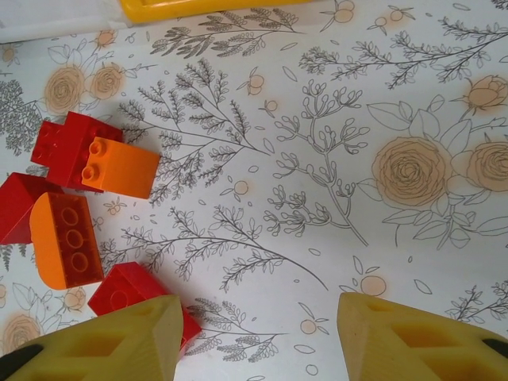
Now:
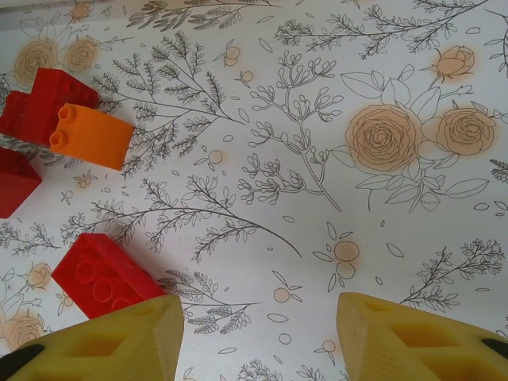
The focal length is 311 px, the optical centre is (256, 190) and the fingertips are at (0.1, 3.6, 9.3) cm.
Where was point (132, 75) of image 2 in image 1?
[157, 103]
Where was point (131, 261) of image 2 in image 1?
[160, 287]
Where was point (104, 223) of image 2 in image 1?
[134, 250]
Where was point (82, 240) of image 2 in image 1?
[116, 271]
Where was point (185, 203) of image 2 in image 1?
[212, 233]
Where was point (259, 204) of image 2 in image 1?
[285, 236]
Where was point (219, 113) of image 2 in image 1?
[244, 143]
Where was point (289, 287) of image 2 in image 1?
[315, 319]
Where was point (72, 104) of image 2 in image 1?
[102, 138]
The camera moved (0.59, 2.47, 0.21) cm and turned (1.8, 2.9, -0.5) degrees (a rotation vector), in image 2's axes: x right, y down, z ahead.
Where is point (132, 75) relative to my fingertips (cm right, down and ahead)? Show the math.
Same point in image 1: (157, 103)
Lens distortion: small
Corrected for the turn = (157, 103) rotated by (-1.8, -2.9, 0.5) degrees = (141, 111)
Shift in y = 111 − 75 = 36 px
Pixels from centre = 111 − 190 = -79 px
Depth = (focal length × move down − pixels from centre × move ahead) ÷ shift = (311 × 2.47 − (-79) × 0.21) ÷ 36 = (768.17 − (-16.59)) ÷ 36 = 784.76 ÷ 36 = 21.8 cm
Right of the camera = (x − centre x) × depth ÷ focal length = (132 − 256) × 21.8 ÷ 311 = -8.7 cm
Down from the camera = (y − centre y) × depth ÷ focal length = (75 − 190) × 21.8 ÷ 311 = -8.1 cm
Offset = (right, down, depth) − fingertips = (-8.7, -8.1, 21.8) − (0.1, 3.6, 9.3) = (-8.8, -11.7, 12.5) cm
If I closed now, would that point be between the fingertips? no
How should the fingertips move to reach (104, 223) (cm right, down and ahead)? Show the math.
Same point in image 1: (134, 250)
Lens distortion: small
Corrected for the turn = (134, 250) rotated by (-1.8, -2.9, 0.5) degrees = (114, 260)
Shift in y = 260 − 223 = 37 px
Pixels from centre = 260 − 190 = 70 px
Depth = (focal length × move down − pixels from centre × move ahead) ÷ shift = (311 × 2.47 − 70 × 0.21) ÷ 37 = (768.17 − 14.7) ÷ 37 = 753.47 ÷ 37 = 20.4 cm
Right of the camera = (x − centre x) × depth ÷ focal length = (104 − 256) × 20.4 ÷ 311 = -10.0 cm
Down from the camera = (y − centre y) × depth ÷ focal length = (223 − 190) × 20.4 ÷ 311 = 2.2 cm
Offset = (right, down, depth) − fingertips = (-10.0, 2.2, 20.4) − (0.1, 3.6, 9.3) = (-10.1, -1.4, 11.1) cm
If I closed now, would that point be between the fingertips? no
